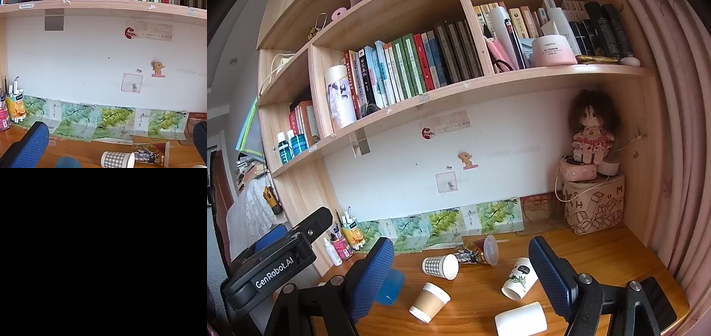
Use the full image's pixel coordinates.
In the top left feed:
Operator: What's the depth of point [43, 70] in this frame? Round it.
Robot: About 68 cm
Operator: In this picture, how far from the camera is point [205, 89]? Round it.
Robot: About 59 cm
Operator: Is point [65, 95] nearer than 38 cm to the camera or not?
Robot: No
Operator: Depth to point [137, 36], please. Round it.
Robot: About 58 cm
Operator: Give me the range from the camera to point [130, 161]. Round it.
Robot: About 46 cm
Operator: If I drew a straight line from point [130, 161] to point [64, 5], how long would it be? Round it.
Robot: About 42 cm
